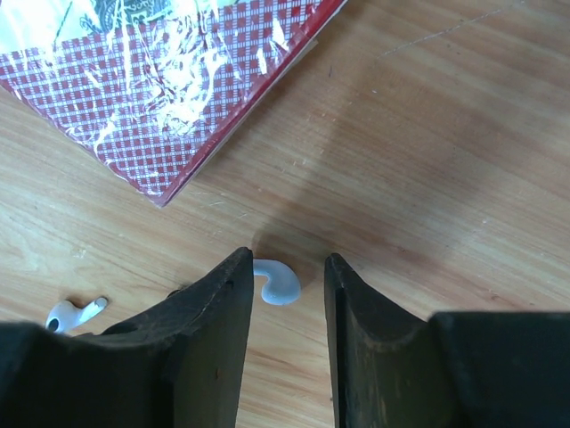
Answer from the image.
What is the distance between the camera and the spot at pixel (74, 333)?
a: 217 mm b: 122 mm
a
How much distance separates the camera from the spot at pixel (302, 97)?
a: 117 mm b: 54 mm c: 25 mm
a
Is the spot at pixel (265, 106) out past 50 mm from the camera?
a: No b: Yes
b
